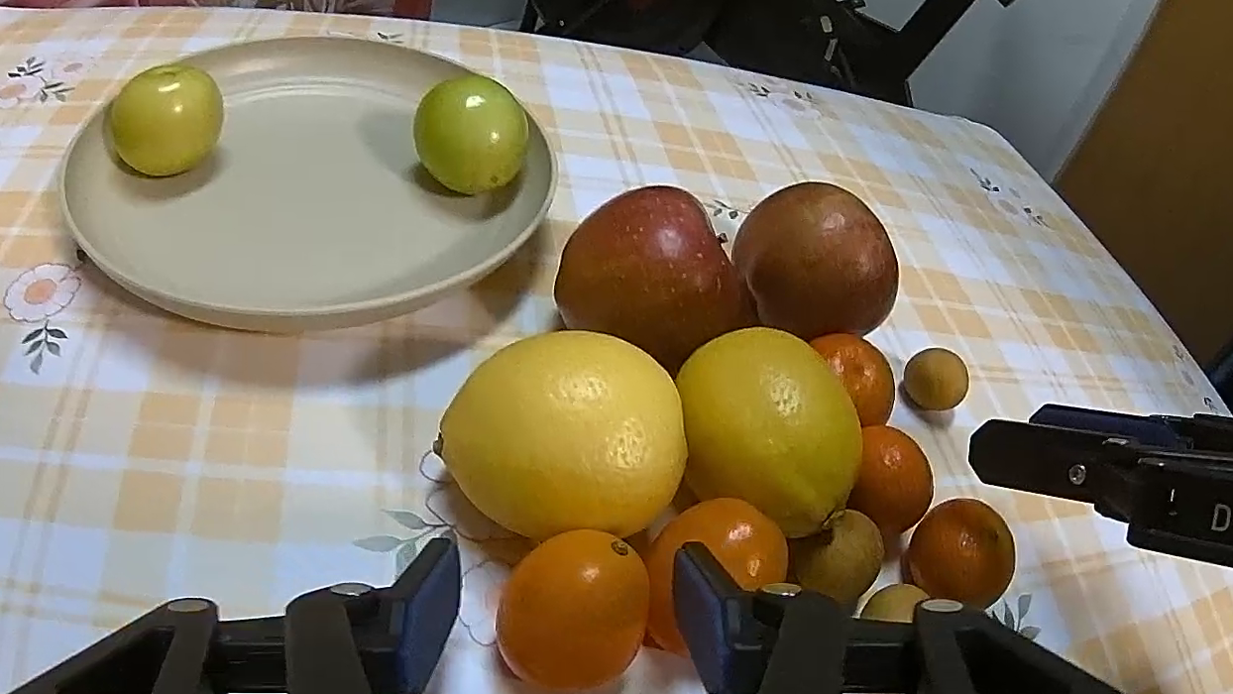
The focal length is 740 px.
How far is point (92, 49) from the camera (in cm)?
33.7
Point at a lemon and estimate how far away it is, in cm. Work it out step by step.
Position in the image: (565, 432)
Edge pixels: (439, 442), (683, 428)
Span in pixels = √((683 - 439)² + (442 - 428)²) = 244 px
Actual span ≈ 6.4 cm
Depth = focal length × actual span / span in pixels = 740 × 6.4 / 244 = 19.4 cm
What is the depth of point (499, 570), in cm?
19.8
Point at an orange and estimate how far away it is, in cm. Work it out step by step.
Position in the image: (576, 603)
Edge pixels: (500, 597), (645, 621)
Span in pixels = √((645 - 500)² + (621 - 597)²) = 147 px
Actual span ≈ 3.2 cm
Depth = focal length × actual span / span in pixels = 740 × 3.2 / 147 = 16.1 cm
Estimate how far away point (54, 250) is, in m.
0.233
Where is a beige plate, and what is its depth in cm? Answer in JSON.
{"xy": [311, 218], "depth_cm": 26.8}
